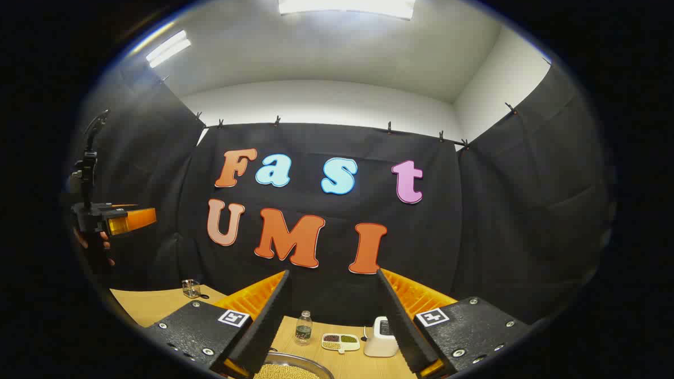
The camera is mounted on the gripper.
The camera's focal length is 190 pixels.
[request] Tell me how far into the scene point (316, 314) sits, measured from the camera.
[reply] Roughly 739 mm from the viewpoint.
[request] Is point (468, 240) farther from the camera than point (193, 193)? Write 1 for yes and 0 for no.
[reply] 0
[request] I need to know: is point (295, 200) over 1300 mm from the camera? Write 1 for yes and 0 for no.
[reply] 0
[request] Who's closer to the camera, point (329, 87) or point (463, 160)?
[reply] The nearer one is point (463, 160).
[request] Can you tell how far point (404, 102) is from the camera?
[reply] 2028 mm from the camera.
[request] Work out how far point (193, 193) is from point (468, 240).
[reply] About 1714 mm apart.
